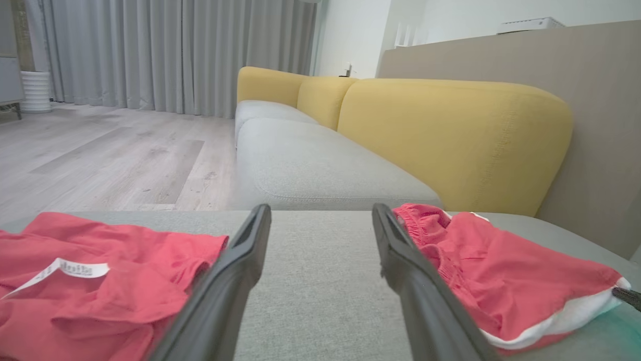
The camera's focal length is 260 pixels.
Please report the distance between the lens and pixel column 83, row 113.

247.4 cm

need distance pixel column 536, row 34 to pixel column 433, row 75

50.5 cm

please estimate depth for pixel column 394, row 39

181.8 cm

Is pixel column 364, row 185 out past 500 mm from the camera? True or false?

true

